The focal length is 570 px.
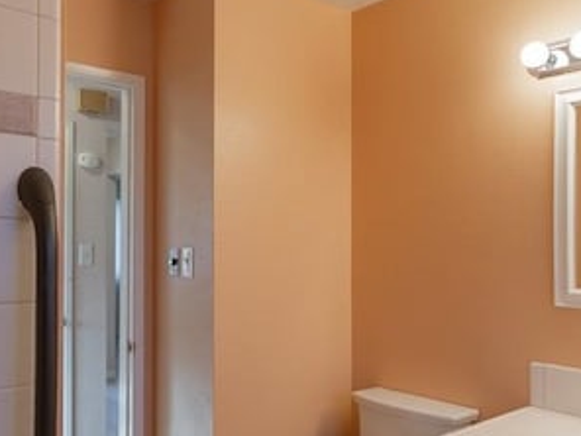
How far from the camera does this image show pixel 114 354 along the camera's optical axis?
3644 millimetres

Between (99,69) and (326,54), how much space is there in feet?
3.15

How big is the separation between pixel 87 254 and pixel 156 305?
100cm

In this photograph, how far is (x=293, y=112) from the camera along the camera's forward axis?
235 cm

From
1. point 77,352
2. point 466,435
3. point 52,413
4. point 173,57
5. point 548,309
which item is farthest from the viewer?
point 77,352

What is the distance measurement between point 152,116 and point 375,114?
0.95 meters

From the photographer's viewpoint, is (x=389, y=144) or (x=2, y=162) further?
(x=389, y=144)

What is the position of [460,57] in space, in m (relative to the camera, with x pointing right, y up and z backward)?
(0.62, 0.59, -2.20)

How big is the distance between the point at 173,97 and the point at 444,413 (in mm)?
1571

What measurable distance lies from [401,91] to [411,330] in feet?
3.18

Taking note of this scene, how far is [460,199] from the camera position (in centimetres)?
217

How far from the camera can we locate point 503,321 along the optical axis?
2.03m

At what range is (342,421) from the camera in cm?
246

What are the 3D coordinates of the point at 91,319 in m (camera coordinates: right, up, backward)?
(-1.14, -0.58, -3.11)

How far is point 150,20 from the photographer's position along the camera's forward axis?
240 cm

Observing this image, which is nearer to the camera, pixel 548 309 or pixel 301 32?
pixel 548 309

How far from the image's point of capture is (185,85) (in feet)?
7.27

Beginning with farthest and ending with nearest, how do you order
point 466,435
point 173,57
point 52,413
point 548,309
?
1. point 173,57
2. point 548,309
3. point 466,435
4. point 52,413

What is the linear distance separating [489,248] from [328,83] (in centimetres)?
97

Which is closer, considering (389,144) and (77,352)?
(389,144)

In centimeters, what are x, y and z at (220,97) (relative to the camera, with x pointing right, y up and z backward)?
(-27, 44, -209)

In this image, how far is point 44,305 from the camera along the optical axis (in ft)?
2.58

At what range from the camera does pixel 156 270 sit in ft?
7.60
